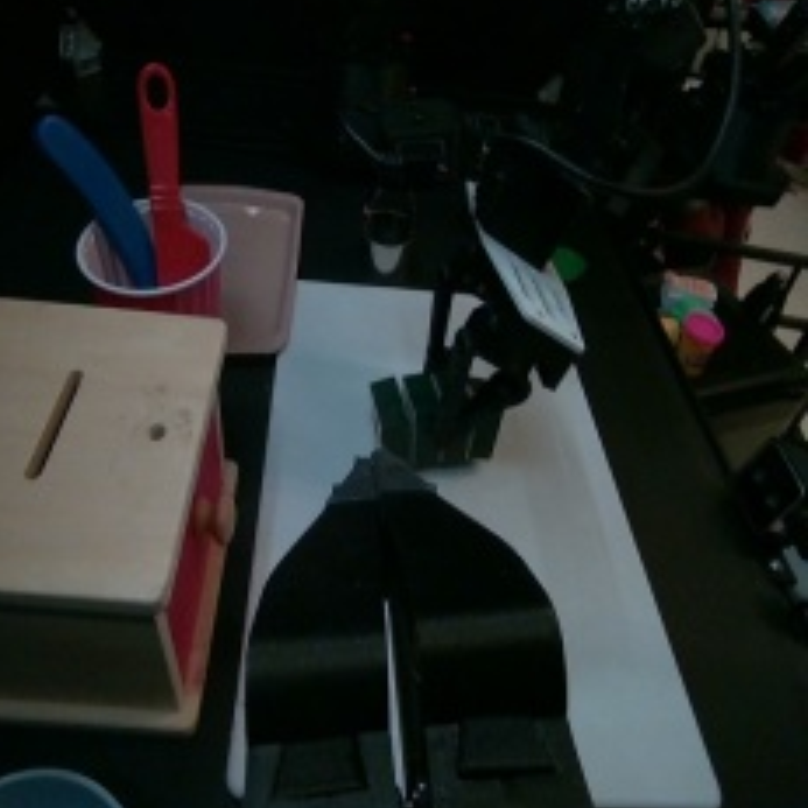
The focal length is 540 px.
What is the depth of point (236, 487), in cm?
34.1
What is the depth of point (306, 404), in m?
0.393
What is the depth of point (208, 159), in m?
0.623
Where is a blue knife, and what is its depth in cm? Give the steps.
Pixel: (78, 159)
Endpoints: (92, 205), (121, 186)
Size in pixels = √((121 - 92)² + (205 - 186)²) = 35 px
Real size ≈ 2.0 cm
Distance = focal length × real size / size in pixels = 540 × 2.0 / 35 = 30.9 cm
